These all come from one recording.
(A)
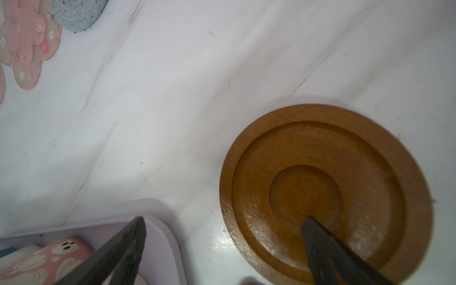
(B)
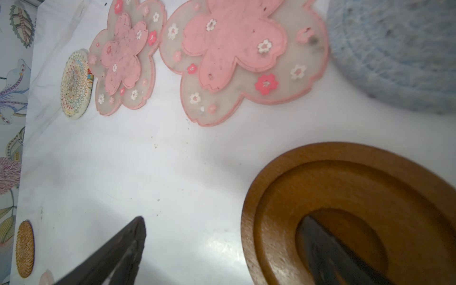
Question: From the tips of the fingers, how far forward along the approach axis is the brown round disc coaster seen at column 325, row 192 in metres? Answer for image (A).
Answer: 0.009

